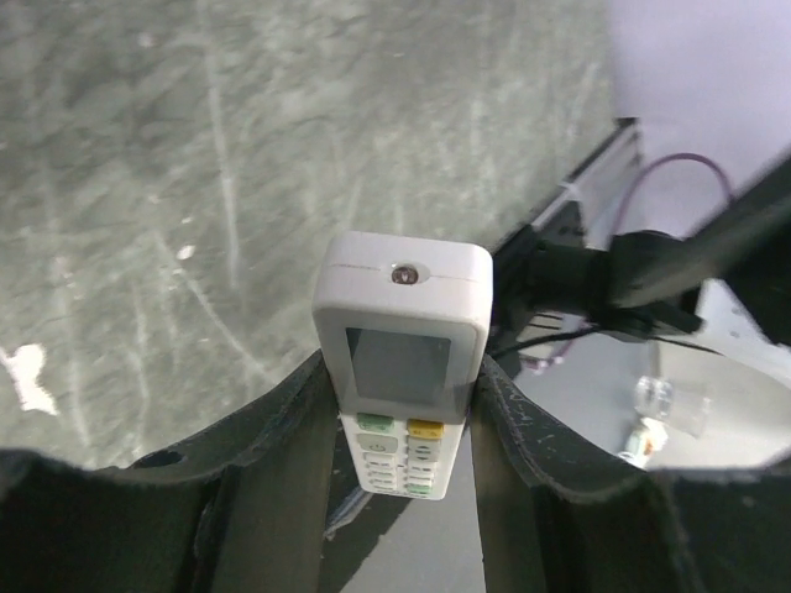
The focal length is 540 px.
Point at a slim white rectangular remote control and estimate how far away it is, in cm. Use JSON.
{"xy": [402, 297], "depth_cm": 10.1}
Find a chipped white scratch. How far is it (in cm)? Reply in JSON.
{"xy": [24, 363], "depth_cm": 21.6}
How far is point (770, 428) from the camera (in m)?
0.804
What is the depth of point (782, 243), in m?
0.210
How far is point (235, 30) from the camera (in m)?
0.261
